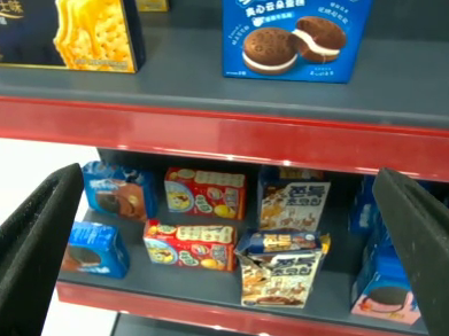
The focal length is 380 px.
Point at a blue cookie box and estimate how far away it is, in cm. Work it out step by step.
Location: (338, 5)
Endpoints: (223, 35), (362, 35)
Size in the image = 362 − 223 = 139 px
Real size ≈ 10.1 cm
Distance = focal length × real size / size in the image = 380 × 10.1 / 139 = 27.6 cm
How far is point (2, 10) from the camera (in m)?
0.310
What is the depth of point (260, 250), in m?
0.505
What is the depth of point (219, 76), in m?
0.316
